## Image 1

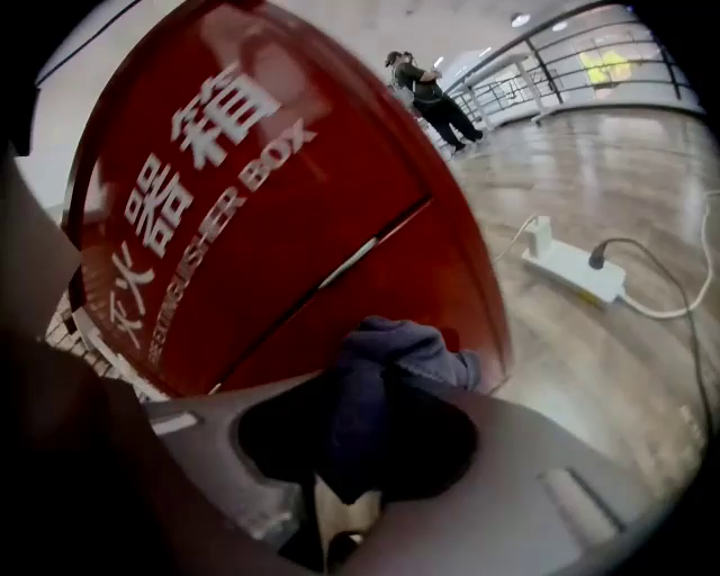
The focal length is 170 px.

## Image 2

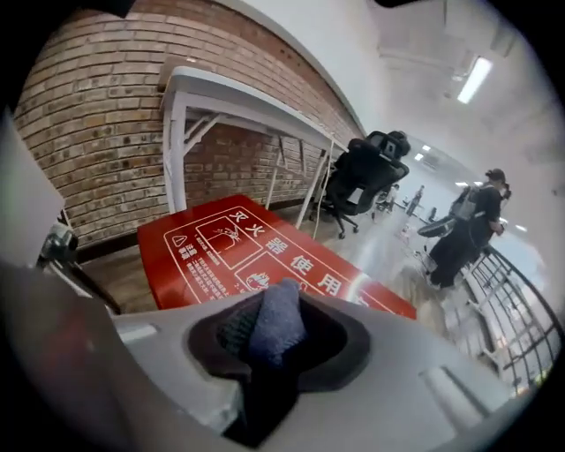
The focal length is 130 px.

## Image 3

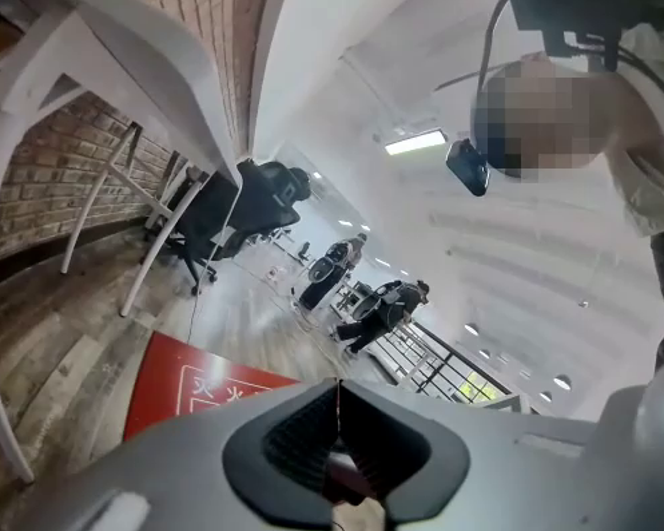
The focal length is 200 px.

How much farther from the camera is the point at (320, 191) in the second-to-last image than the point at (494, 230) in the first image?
149 cm
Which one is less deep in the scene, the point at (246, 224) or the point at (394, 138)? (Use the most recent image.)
the point at (246, 224)
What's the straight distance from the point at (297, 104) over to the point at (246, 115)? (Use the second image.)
98 cm
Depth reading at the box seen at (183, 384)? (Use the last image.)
15 cm
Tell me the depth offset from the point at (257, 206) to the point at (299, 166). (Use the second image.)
116 cm
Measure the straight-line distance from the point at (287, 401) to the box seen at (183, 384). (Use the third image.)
16 cm
